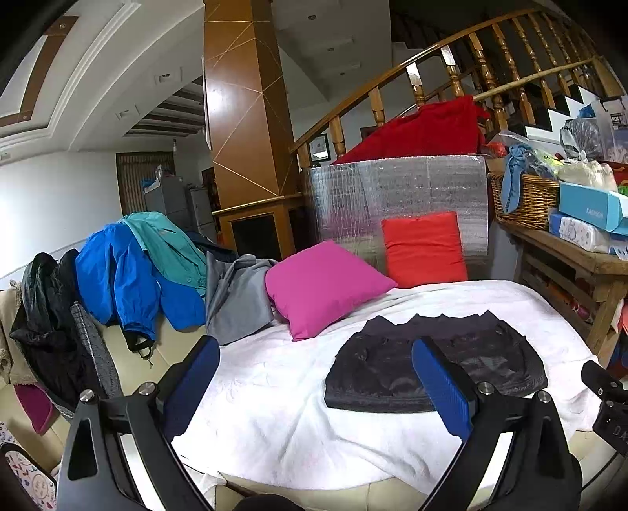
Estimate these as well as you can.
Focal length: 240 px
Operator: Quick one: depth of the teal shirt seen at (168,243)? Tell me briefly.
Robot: Depth: 79.9 centimetres.
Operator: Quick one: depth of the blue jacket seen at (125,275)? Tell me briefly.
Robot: Depth: 55.2 centimetres.
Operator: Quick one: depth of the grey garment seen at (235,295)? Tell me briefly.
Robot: Depth: 90.5 centimetres.
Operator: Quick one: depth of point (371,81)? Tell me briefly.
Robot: Depth: 100.6 centimetres.
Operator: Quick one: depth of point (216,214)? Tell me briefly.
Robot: Depth: 122.9 centimetres.
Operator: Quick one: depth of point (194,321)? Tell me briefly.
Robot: Depth: 74.1 centimetres.
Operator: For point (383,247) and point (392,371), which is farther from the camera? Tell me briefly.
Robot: Point (383,247).
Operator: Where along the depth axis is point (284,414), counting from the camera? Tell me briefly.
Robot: The depth is 46.3 centimetres.
